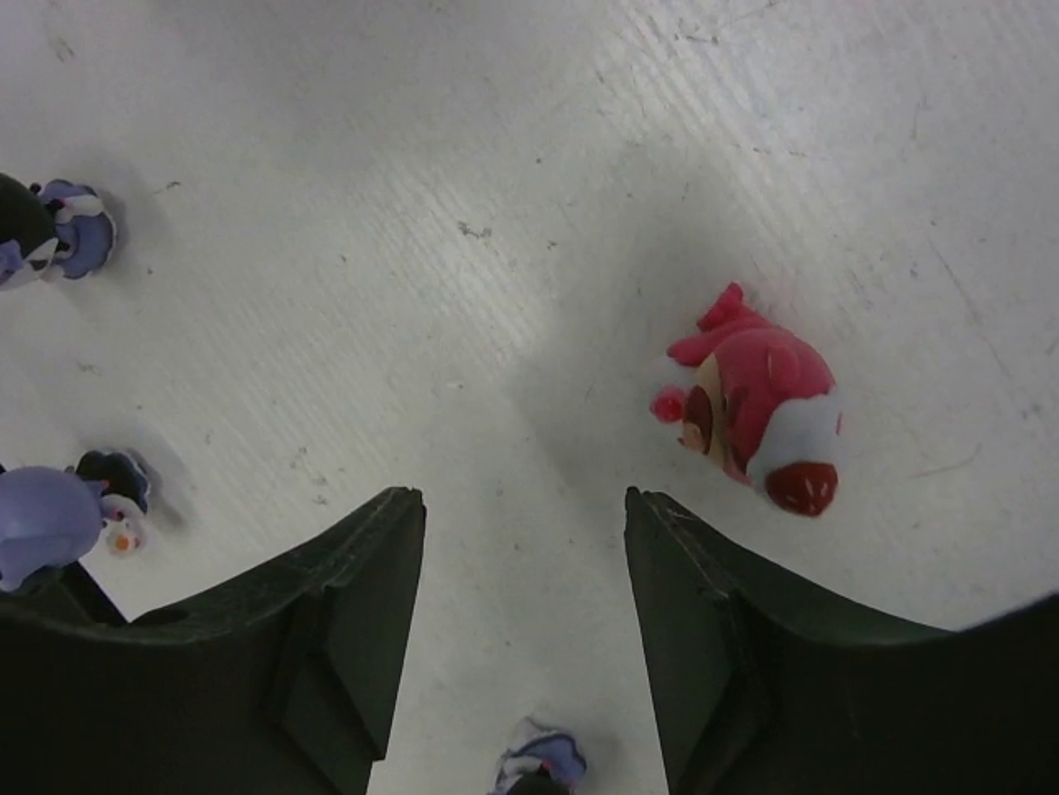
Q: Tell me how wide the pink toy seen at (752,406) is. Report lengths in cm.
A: ~3.2 centimeters
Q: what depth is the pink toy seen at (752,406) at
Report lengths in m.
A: ~0.135 meters
